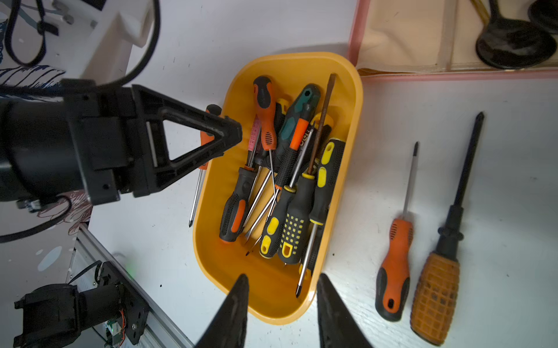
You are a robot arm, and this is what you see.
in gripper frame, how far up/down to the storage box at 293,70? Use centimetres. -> 8.5 centimetres up.
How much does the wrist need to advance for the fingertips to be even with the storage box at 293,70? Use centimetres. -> ~18.4 centimetres.
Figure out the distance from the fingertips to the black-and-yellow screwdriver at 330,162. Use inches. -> ~4.9 inches.
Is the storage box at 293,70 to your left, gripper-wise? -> No.
